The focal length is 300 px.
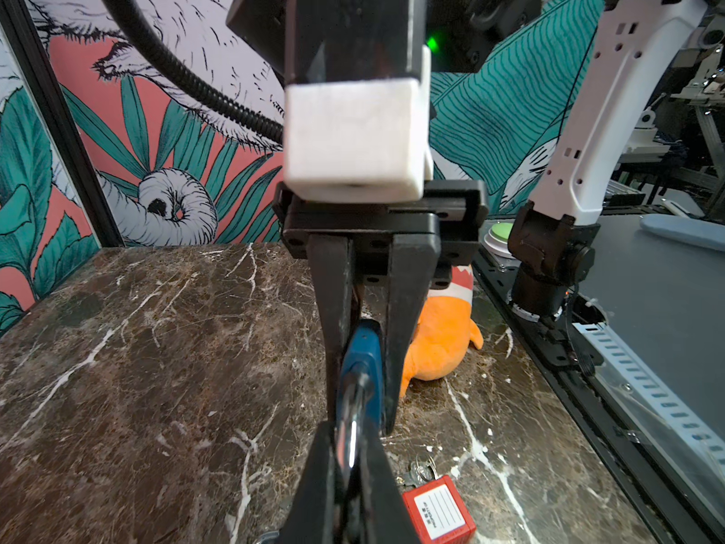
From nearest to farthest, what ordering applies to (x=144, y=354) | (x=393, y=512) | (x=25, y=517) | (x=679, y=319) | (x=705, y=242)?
(x=393, y=512) < (x=25, y=517) < (x=144, y=354) < (x=679, y=319) < (x=705, y=242)

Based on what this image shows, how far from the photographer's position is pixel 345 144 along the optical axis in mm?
65

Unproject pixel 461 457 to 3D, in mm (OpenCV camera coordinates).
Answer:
(93, 165, 302)

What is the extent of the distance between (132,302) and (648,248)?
3.062 feet

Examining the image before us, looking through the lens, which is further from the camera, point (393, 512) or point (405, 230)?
point (405, 230)

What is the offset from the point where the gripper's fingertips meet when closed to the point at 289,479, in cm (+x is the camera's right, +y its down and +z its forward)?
(-6.1, 12.7, 18.3)

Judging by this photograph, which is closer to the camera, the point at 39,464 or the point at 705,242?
the point at 39,464

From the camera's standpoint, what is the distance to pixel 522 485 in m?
0.286

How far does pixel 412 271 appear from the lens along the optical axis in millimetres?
128

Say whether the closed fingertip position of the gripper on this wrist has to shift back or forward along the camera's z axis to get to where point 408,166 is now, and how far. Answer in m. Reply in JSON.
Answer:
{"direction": "back", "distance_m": 0.031}

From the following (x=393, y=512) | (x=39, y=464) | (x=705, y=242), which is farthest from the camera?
(x=705, y=242)

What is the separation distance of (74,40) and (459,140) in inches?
28.15

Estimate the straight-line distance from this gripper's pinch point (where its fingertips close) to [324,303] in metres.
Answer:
0.051

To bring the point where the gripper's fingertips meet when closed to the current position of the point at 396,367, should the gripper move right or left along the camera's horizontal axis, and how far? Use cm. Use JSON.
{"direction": "right", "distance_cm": 2.0}

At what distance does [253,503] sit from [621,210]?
3.149 ft

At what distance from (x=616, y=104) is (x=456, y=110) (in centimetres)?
34.5

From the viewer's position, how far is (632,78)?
0.962ft

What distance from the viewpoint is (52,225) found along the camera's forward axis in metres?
0.519

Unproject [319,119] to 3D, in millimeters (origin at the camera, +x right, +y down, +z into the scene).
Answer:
(-9, -31, 65)

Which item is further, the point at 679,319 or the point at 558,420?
the point at 679,319

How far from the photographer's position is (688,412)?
347 millimetres

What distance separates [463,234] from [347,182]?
0.327ft

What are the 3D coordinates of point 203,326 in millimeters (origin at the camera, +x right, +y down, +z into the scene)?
(-229, 71, 427)

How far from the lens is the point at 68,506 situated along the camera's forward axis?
25.2cm

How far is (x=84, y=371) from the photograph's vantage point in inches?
14.11

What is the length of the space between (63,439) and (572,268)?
0.577 m

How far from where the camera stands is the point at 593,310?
476mm
